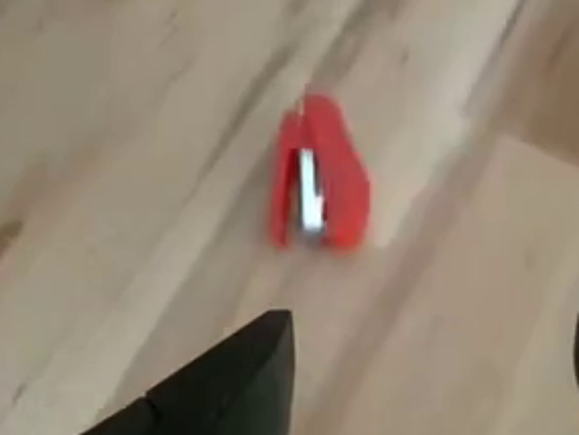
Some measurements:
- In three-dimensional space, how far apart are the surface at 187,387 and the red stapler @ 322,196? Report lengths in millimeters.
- Estimated: 97 mm.
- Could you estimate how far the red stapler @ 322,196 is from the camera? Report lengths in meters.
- Roughly 0.17 m.
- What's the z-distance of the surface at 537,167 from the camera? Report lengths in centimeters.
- I'd say 19 cm.
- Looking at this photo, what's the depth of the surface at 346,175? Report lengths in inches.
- Approximately 7 in.
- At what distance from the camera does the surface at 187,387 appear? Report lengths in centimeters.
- Maybe 8 cm.
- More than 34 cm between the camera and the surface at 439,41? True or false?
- false
